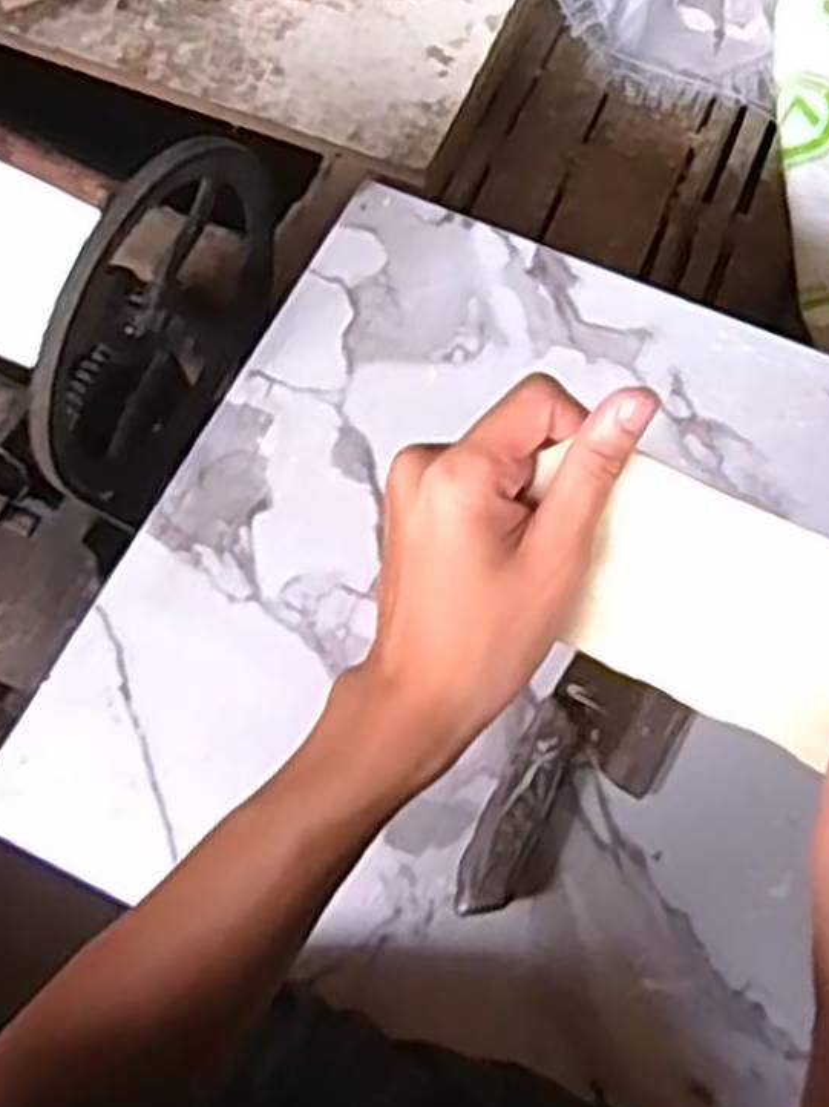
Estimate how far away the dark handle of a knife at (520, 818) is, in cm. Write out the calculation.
Edge pixels: (565, 692), (470, 917)
Actual size across the view ≈ 13.7 cm
Size in pixels = √((565 - 470)² + (917 - 692)²) = 244 px
Focal length ≈ 1170 px
Depth = focal length · actual size / size in pixels = 1170 · 13.7 / 244 = 65.7 cm
